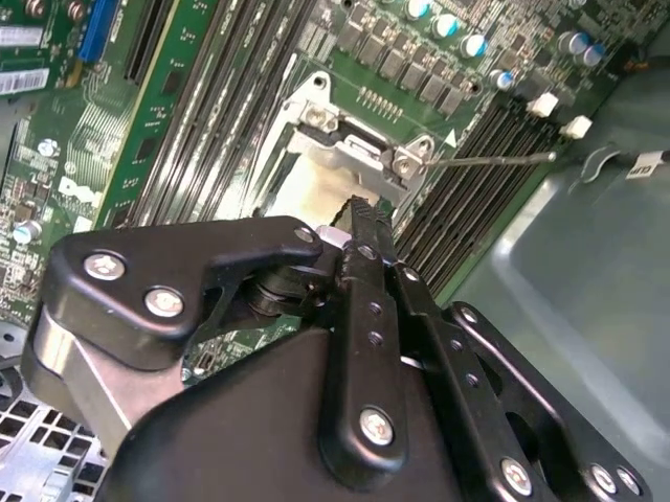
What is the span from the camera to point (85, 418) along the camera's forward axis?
6.7 cm

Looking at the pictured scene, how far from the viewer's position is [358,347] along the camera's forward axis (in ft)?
0.25

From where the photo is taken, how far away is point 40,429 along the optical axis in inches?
9.77

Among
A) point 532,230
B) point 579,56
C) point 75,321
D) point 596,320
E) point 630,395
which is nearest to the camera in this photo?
point 75,321

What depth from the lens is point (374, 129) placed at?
0.19 m

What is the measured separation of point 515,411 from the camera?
0.329 ft

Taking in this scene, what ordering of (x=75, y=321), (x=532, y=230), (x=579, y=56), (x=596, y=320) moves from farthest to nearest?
1. (x=532, y=230)
2. (x=579, y=56)
3. (x=596, y=320)
4. (x=75, y=321)

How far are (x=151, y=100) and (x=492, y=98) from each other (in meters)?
0.14

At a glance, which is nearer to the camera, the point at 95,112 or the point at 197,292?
the point at 197,292

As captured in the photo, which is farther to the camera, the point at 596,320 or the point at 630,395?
the point at 596,320

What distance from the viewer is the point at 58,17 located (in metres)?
0.14

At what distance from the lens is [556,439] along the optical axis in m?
0.09

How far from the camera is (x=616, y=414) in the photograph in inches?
5.15

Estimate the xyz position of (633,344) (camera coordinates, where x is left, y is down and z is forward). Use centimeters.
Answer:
(-10.0, 3.2, 13.6)

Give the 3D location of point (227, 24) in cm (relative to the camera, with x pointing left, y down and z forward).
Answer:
(4.2, -9.0, 16.4)

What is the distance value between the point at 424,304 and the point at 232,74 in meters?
0.12

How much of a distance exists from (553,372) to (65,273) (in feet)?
0.53

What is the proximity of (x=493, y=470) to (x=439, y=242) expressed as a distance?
16.1cm

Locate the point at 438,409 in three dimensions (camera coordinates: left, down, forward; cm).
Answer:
(-2.1, 3.2, 8.1)

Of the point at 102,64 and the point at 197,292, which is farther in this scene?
the point at 102,64

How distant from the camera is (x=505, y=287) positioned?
7.95 inches

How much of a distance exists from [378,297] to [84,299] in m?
0.06

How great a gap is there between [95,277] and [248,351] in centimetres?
18.6
